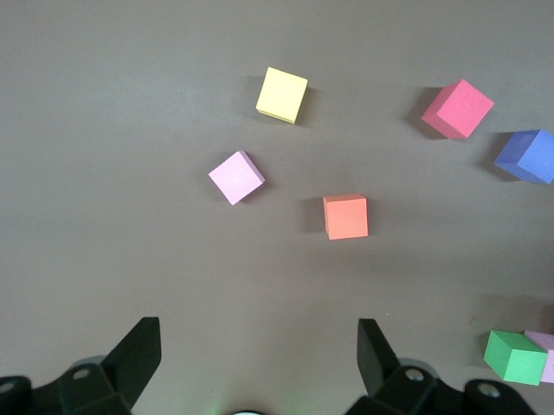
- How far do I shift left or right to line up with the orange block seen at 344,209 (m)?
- 0.110 m right or so.
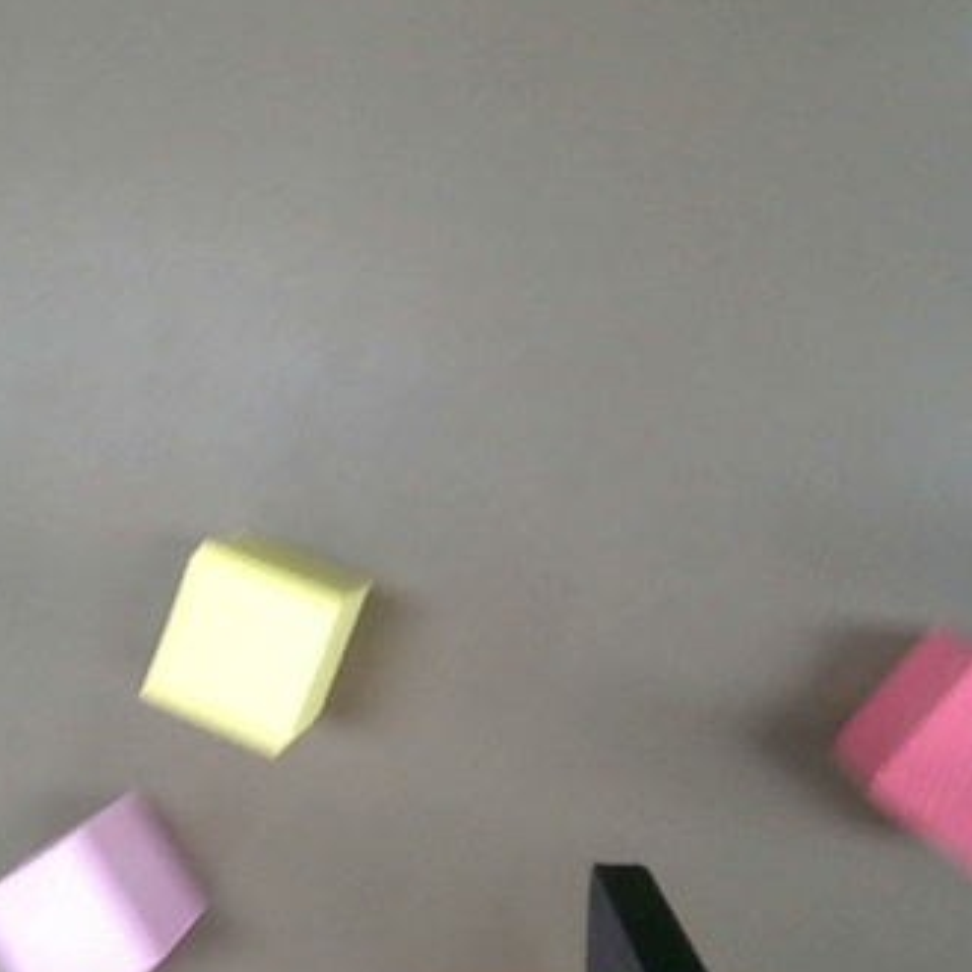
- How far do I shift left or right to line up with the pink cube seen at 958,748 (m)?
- 0.225 m right or so.
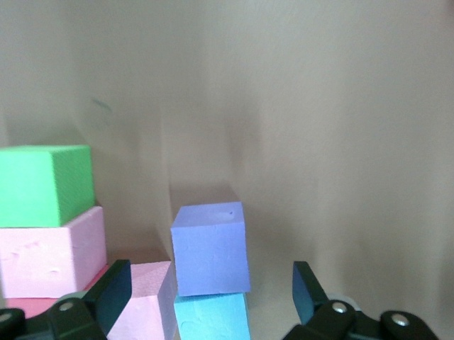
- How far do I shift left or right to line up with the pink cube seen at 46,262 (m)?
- 0.135 m left or so.
